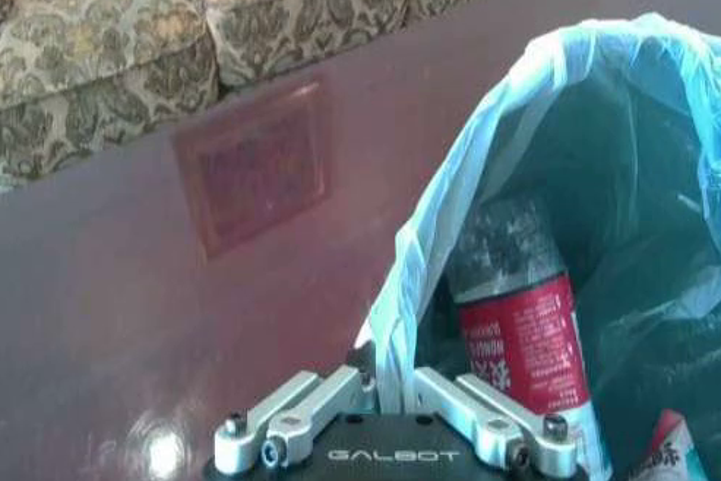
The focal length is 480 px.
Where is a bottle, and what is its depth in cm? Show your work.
Pixel: (524, 335)
Opposite edges: (471, 364), (578, 338)
Apparent size = √((578 − 471)² + (364 − 338)²) = 110 px
Actual size ≈ 5.6 cm
Depth = focal length × actual size / apparent size = 480 × 5.6 / 110 = 24.4 cm
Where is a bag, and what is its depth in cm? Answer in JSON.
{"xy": [568, 110], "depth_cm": 25.8}
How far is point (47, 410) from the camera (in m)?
0.48
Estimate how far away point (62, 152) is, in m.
1.03
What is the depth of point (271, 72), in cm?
118.1
